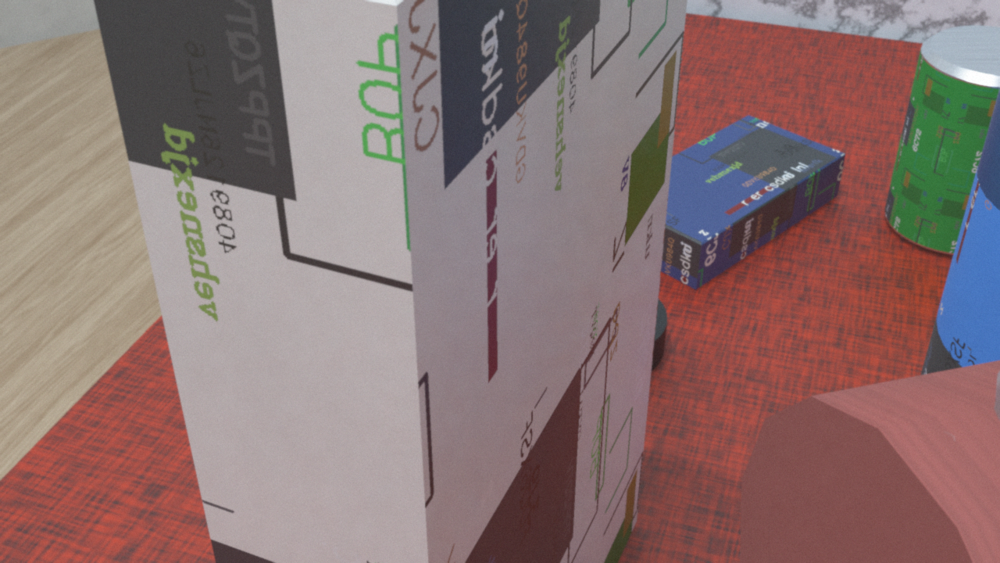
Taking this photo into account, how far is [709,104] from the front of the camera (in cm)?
79.5

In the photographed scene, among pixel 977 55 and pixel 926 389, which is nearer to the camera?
pixel 926 389

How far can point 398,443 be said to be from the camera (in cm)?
22.9

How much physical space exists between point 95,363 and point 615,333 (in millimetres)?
1697

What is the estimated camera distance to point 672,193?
63.9 cm

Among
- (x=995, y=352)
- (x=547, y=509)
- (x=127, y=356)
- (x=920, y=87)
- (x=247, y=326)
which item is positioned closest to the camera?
(x=247, y=326)

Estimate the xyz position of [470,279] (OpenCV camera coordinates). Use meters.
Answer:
(-0.006, 0.000, 0.230)

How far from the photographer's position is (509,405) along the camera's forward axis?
27.5cm

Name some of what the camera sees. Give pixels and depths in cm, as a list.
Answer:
- box [741,195]: 63.7 cm

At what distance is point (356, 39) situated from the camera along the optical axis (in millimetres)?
180

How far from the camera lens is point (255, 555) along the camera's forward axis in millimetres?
272

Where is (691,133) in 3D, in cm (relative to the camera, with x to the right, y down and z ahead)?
(12.8, -9.8, 76.0)

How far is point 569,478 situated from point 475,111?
0.547 feet

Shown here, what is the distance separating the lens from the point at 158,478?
1.646 feet

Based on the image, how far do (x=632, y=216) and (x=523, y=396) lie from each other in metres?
0.087

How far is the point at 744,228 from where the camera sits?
2.050ft

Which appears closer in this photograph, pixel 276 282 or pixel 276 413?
pixel 276 282

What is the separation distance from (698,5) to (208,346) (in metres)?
0.770
